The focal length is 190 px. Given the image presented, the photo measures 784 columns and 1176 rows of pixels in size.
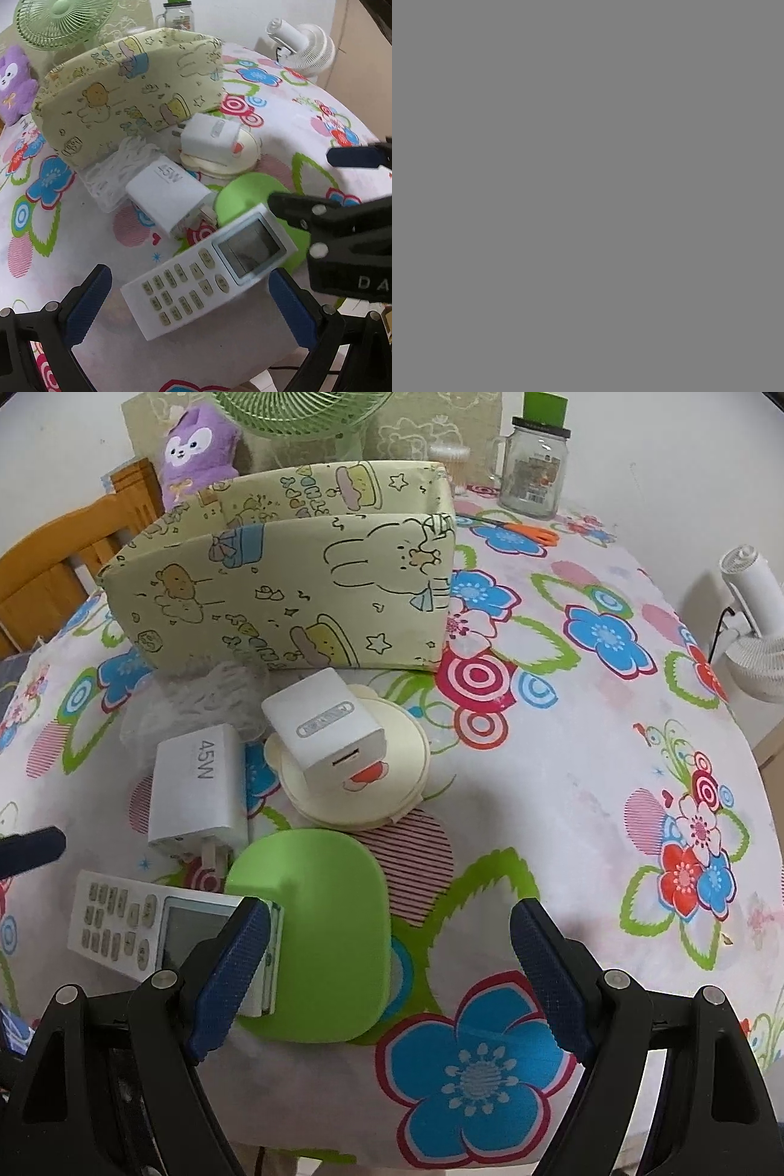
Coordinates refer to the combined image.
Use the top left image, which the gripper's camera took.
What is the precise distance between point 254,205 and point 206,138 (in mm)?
69

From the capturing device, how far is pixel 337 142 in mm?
205

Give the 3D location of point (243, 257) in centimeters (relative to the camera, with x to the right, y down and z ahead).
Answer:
(3.1, 3.9, 11.6)

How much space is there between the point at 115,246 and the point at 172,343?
93 millimetres

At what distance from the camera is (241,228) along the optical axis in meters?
0.12

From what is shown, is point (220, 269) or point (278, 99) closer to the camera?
point (220, 269)

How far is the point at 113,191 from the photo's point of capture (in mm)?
160

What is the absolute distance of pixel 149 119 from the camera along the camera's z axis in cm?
19.0

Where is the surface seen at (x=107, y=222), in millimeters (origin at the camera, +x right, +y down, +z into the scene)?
(-80, 23, 162)

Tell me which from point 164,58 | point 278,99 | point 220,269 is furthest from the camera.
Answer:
point 278,99

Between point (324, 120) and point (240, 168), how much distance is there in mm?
188

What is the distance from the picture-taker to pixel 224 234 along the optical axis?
125 mm

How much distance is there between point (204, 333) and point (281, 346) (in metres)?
0.06

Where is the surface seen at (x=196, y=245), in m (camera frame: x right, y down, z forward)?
(0.000, 0.032, 0.123)

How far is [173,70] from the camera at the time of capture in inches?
6.08

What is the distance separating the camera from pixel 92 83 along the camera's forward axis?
0.400 ft

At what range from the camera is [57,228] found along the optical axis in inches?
6.30

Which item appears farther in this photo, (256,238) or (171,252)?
(171,252)

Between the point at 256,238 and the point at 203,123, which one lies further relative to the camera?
the point at 203,123

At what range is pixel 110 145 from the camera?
187 millimetres

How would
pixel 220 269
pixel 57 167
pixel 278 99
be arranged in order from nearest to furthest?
pixel 220 269 → pixel 57 167 → pixel 278 99

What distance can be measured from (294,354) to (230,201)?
0.467 feet

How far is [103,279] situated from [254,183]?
0.14 m
